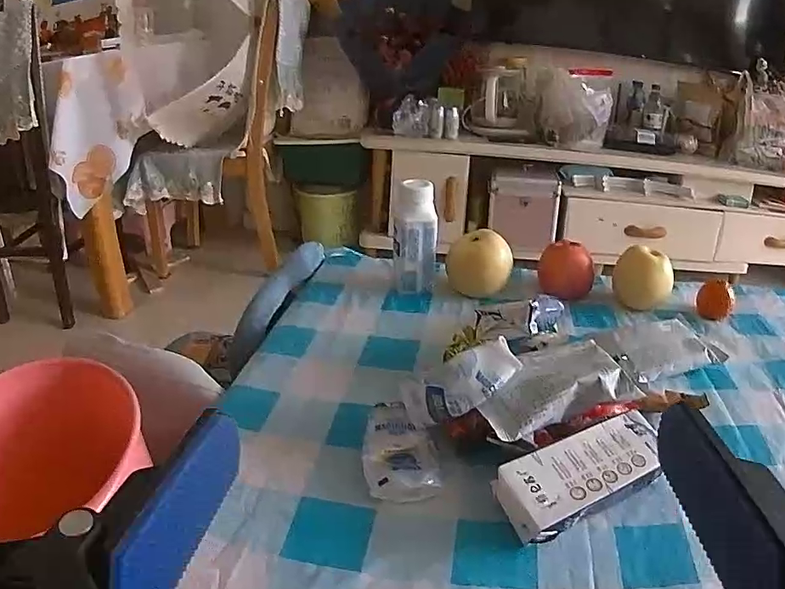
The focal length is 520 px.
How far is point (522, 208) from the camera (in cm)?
157.8
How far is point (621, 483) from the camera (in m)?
0.319
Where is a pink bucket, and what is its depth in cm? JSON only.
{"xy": [26, 463], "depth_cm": 32.3}
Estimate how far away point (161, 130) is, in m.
1.225
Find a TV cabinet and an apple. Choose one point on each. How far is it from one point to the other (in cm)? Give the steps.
TV cabinet: at (624, 209), depth ≈ 159.4 cm
Apple: at (564, 269), depth ≈ 62.3 cm
Gap across the image ≈ 46.3 cm
Depth gap = 159.4 - 62.3 = 97.1 cm
Distance = √(gap across the image² + depth gap²) = √(46.3² + 97.1²) = 107.6 cm
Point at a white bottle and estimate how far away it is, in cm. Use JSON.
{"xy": [413, 235], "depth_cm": 60.2}
